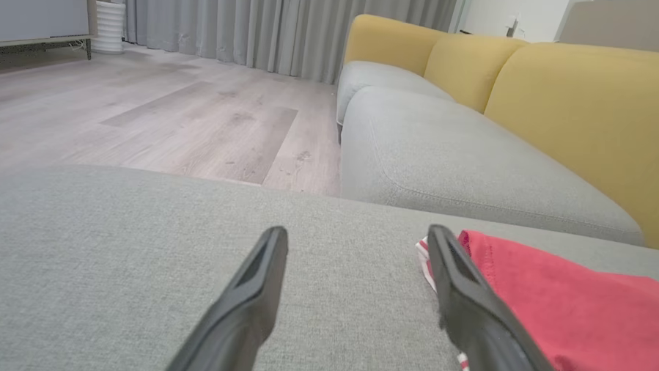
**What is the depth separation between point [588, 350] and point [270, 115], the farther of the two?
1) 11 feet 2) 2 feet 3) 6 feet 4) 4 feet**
3)

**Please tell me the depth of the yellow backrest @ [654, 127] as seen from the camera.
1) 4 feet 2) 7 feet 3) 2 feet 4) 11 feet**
3)

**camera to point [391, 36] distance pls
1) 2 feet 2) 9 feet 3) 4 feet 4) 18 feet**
2)

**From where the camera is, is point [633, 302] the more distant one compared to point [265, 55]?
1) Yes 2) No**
2)

